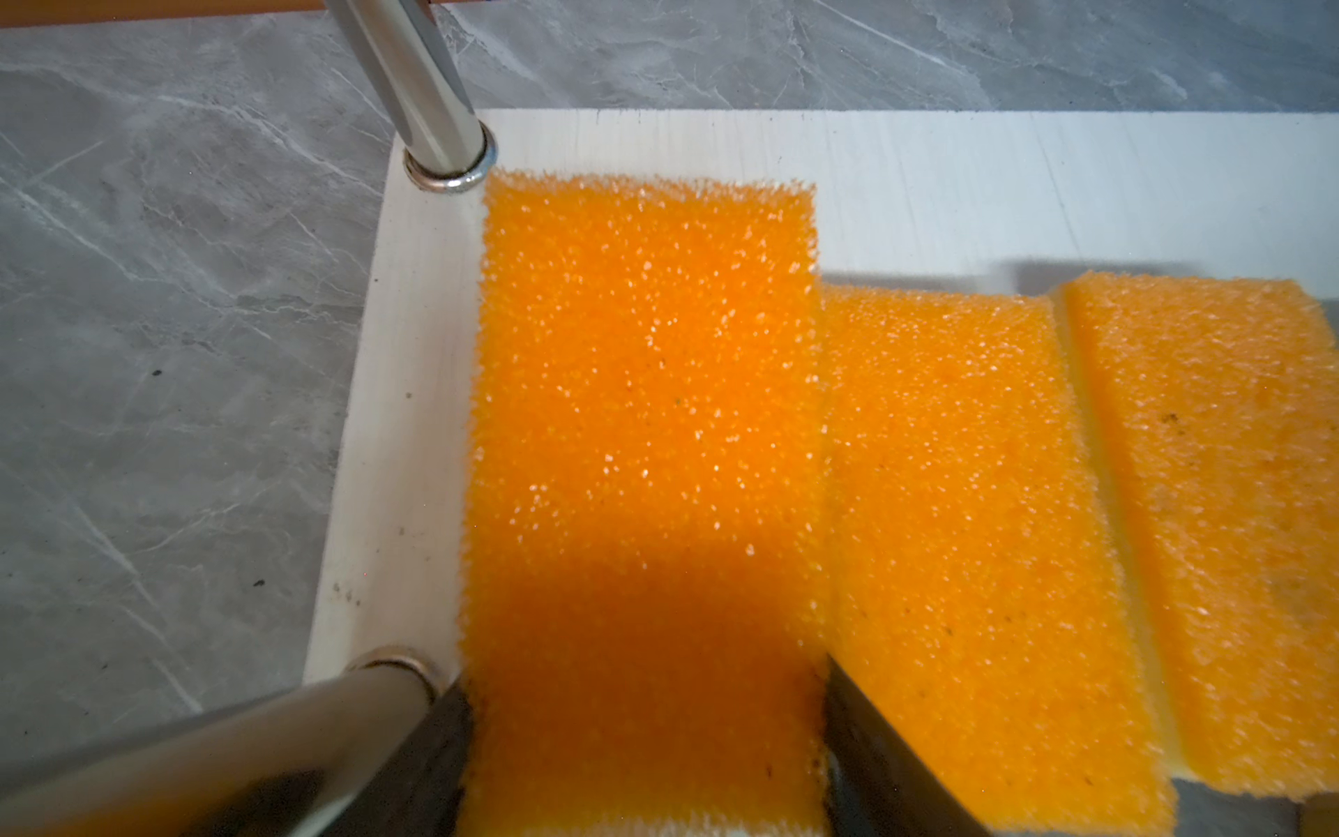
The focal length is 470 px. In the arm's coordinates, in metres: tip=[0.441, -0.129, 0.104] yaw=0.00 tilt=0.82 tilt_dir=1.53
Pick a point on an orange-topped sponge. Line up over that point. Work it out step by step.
Orange-topped sponge: at (644, 612)
Where the gripper would land: (649, 681)
Error right in the picture ≈ -0.002 m
Error up in the picture ≈ 0.012 m
Picture right, in the arm's axes = (cos(yaw), sin(yaw)) = (cos(0.00), sin(0.00)) = (1.000, 0.000)
Picture up, in the arm's axes = (-sin(yaw), cos(yaw)) = (0.000, 1.000)
Move = error right × picture right + error up × picture up = -0.002 × (1.000, 0.000) + 0.012 × (0.000, 1.000) = (-0.002, 0.012) m
Target = tip + move = (0.441, -0.129) + (-0.002, 0.012) = (0.439, -0.117) m
Distance to move = √((-0.002)² + 0.012²) = 0.012 m
Lined up before moving (within 0.02 m)? 0.012 < 0.02, so yes
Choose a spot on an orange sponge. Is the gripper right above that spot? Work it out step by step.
Orange sponge: at (983, 640)
Where the gripper would land: (649, 681)
Error right in the picture ≈ 0.073 m
Error up in the picture ≈ 0.005 m
Picture right, in the arm's axes = (cos(yaw), sin(yaw)) = (cos(0.00), sin(0.00)) = (1.000, 0.000)
Picture up, in the arm's axes = (-sin(yaw), cos(yaw)) = (0.000, 1.000)
Move = error right × picture right + error up × picture up = 0.073 × (1.000, 0.000) + 0.005 × (0.000, 1.000) = (0.073, 0.005) m
Target = tip + move = (0.441, -0.129) + (0.073, 0.005) = (0.514, -0.124) m
Distance to move = √(0.073² + 0.005²) = 0.073 m
Lined up (within 0.02 m)? 0.073 ≥ 0.02, so no
